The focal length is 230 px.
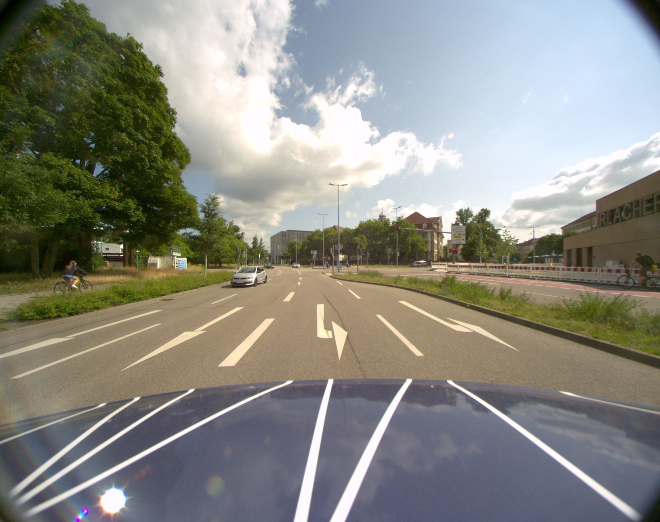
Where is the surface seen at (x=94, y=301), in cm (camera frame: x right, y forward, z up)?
(-838, 820, -133)

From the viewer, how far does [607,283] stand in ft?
47.1

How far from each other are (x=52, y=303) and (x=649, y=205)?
3389 centimetres

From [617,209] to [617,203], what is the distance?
0.60 metres

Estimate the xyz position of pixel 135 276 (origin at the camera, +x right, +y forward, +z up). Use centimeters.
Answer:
(-1721, 2039, -112)

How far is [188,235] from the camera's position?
1684 centimetres

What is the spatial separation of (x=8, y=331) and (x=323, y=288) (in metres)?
11.6

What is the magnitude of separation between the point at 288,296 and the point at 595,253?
3184 cm

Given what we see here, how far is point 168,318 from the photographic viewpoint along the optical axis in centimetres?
756

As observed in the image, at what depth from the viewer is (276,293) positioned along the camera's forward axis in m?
13.0

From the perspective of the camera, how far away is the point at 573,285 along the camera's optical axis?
14.8 metres

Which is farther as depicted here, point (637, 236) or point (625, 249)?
point (625, 249)

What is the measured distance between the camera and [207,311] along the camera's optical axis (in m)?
8.49

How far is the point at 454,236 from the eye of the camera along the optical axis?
98.0 ft

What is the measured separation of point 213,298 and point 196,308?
2583 mm

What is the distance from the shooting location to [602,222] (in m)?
22.8

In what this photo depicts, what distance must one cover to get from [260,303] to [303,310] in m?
2.70

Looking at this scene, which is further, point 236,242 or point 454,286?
point 236,242

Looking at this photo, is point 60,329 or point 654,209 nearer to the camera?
point 60,329

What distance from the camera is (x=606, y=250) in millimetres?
21912

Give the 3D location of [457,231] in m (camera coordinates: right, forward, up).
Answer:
(16.32, 29.87, 4.16)

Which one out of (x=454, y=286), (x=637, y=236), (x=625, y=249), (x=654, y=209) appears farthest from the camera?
(x=625, y=249)

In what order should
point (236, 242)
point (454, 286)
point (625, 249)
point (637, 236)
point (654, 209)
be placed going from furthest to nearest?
point (236, 242) > point (625, 249) > point (637, 236) > point (654, 209) > point (454, 286)
